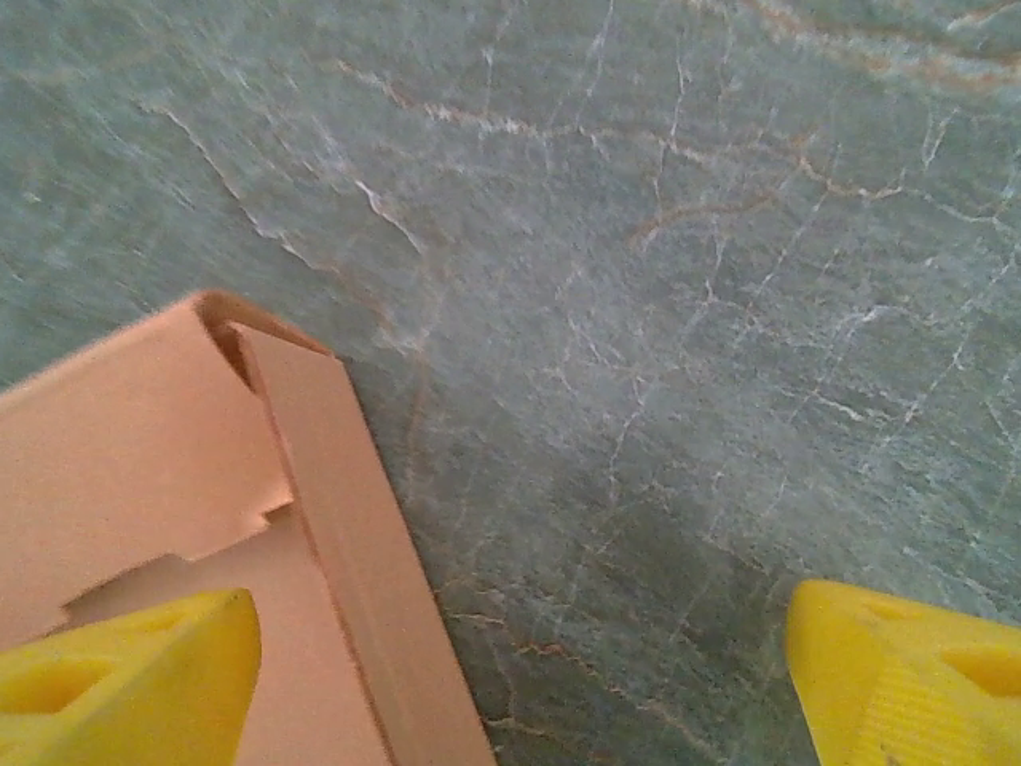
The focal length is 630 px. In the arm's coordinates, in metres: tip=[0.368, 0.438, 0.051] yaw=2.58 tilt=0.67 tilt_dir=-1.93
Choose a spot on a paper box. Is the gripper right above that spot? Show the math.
Paper box: pixel (189, 455)
Spot straight below the gripper: (543, 586)
Offset right in the picture ≈ -0.055 m
Offset up in the picture ≈ 0.024 m
Picture right, in the arm's axes = (cos(yaw), sin(yaw)) = (cos(2.58), sin(2.58)) = (-0.846, 0.533)
Picture up, in the arm's axes = (-sin(yaw), cos(yaw)) = (-0.533, -0.846)
Move = offset right * picture right + offset up * picture up = -0.055 * (-0.846, 0.533) + 0.024 * (-0.533, -0.846) = (0.034, -0.050) m
Target = tip + move = (0.368, 0.438) + (0.034, -0.050) = (0.402, 0.388) m
Distance to move = sqrt(0.034^2 + (-0.050)^2) = 0.060 m
Lined up (within 0.02 m)? 0.060 >= 0.02, so no
